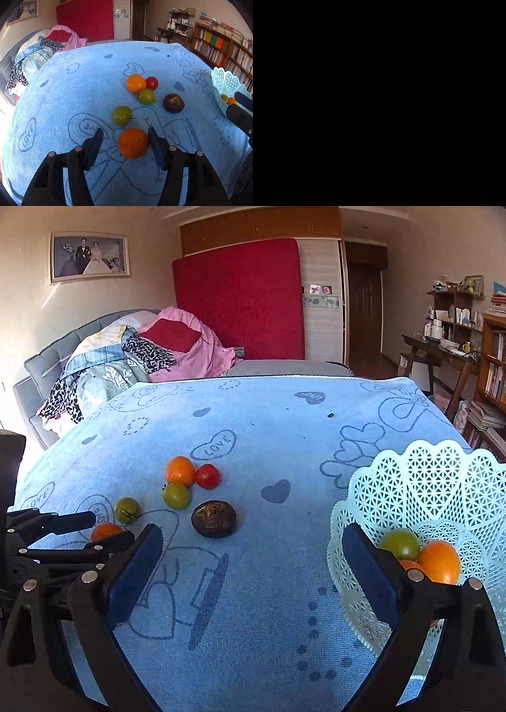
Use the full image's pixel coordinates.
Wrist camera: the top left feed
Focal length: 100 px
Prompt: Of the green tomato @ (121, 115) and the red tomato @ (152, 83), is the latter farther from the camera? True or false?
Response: True.

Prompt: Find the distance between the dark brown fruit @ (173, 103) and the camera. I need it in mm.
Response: That's 151 mm.

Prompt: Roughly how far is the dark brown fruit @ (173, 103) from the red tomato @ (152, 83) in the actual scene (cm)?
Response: Roughly 6 cm in a straight line.

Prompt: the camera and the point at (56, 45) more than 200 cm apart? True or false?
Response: False.

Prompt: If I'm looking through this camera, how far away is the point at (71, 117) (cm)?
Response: Roughly 15 cm from the viewpoint.

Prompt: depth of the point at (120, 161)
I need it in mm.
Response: It's roughly 112 mm from the lens.

